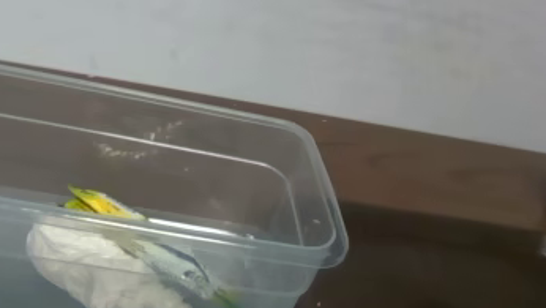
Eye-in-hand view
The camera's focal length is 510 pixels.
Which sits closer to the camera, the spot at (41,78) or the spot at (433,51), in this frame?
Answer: The spot at (41,78) is in front.
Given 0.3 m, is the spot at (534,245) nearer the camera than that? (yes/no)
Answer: No.
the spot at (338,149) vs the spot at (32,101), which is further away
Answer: The spot at (338,149) lies farther out.
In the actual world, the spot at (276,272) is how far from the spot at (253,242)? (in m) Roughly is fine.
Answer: About 0.02 m.
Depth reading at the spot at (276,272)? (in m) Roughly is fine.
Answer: Looks like 0.25 m.
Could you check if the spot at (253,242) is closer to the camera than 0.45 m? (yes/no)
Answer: Yes.
